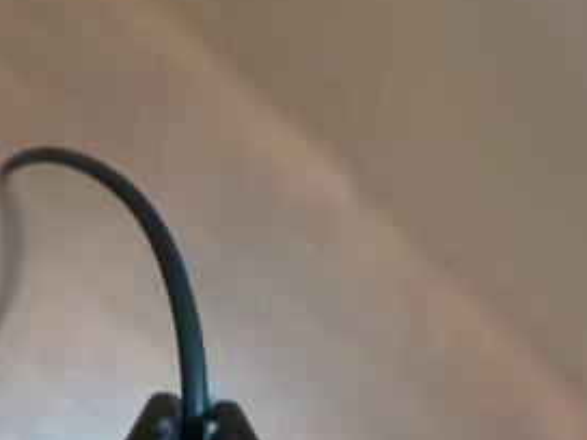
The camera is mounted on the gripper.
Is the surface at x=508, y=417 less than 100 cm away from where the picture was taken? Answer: Yes
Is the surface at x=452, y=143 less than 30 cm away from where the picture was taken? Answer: No
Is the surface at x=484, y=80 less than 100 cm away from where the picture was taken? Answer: Yes
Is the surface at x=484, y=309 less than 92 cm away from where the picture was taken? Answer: Yes
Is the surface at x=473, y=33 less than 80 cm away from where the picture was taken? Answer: Yes
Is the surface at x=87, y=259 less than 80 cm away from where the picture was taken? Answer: Yes
